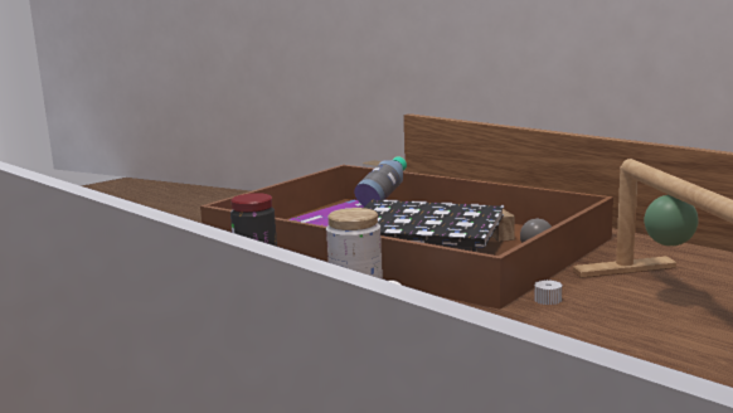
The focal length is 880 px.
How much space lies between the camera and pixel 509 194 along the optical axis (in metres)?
1.626

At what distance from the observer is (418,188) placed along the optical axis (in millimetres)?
1750

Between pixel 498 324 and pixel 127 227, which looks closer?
pixel 498 324

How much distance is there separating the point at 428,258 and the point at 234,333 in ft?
1.887

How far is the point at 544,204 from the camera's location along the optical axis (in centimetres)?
158.5

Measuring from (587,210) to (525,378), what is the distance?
961 millimetres

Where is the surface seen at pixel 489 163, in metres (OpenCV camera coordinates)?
(0.261, -0.092, 1.864)

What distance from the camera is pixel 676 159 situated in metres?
1.540

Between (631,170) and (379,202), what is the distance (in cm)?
47.5

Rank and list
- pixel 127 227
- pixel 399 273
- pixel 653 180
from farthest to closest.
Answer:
1. pixel 399 273
2. pixel 653 180
3. pixel 127 227

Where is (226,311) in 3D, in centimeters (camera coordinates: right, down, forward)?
(-11.8, 8.9, 74.5)

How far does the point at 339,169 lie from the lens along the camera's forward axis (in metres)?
1.846

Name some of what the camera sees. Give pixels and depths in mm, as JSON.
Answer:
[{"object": "bottle", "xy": [380, 181], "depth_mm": 1626}, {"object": "book", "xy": [437, 222], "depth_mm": 1459}, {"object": "gear", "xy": [548, 292], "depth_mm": 1228}, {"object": "ball", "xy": [670, 220], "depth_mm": 1168}]

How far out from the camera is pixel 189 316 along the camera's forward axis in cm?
79.4

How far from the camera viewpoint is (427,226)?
56.85 inches

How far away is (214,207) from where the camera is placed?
1551 mm

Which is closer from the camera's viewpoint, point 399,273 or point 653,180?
point 653,180

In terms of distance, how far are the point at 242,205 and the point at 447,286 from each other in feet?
1.036
